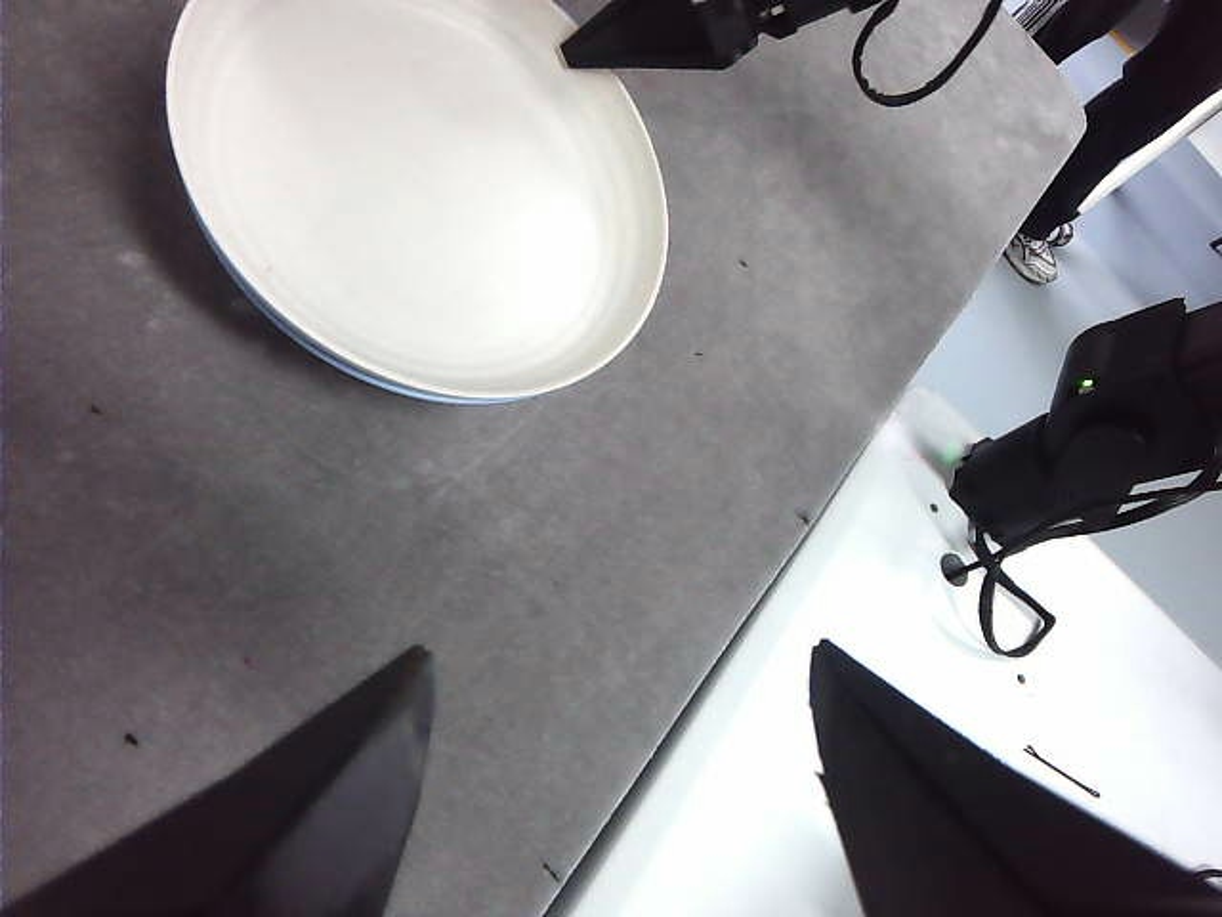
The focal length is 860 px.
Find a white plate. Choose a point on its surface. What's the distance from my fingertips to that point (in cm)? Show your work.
Where the fingertips would meet: at (631, 668), depth ~ 12.3 cm
White plate: at (434, 199), depth ~ 42.4 cm
Ahead = object depth - fingertip depth = 42.4 - 12.3 = 30.1 cm
Right of the fingertips ~ -9.4 cm
Down from the fingertips ~ -15.7 cm
Straight-line distance = sqrt(ahead**2 + right**2 + down**2) = sqrt(30.1**2 + (-9.4)**2 + (-15.7)**2) = 35.2 cm
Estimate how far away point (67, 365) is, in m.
0.326
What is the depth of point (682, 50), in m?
0.422
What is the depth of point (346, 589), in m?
0.344
